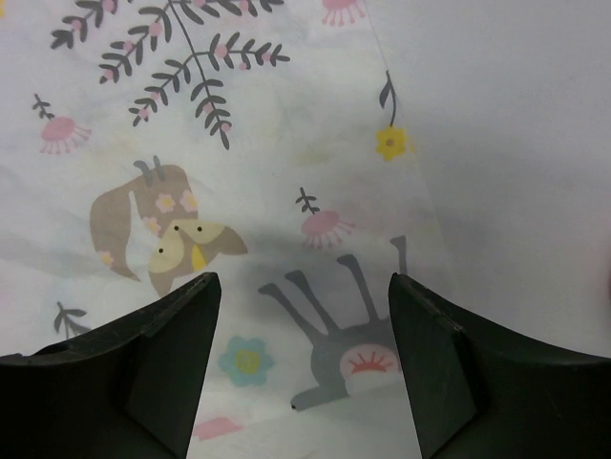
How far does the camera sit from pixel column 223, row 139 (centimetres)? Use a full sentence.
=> Seen from the camera, pixel column 223, row 139 lies at a depth of 17 cm.
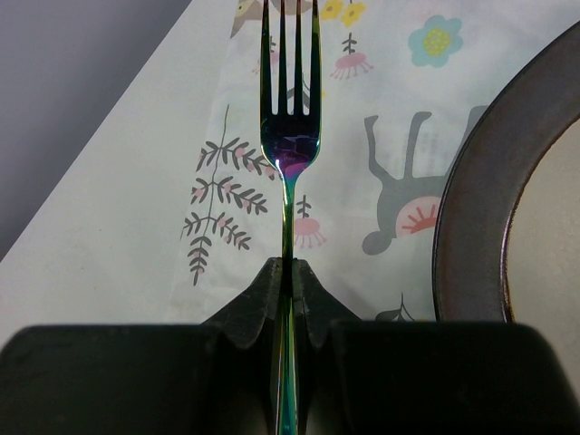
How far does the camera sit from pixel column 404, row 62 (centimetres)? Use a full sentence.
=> Seen from the camera, pixel column 404, row 62 lies at a depth of 19 cm.
